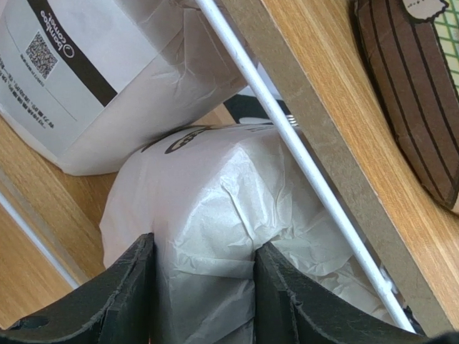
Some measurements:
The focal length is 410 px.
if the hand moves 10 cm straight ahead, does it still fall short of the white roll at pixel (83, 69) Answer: No.
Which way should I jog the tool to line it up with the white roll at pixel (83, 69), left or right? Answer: Left.
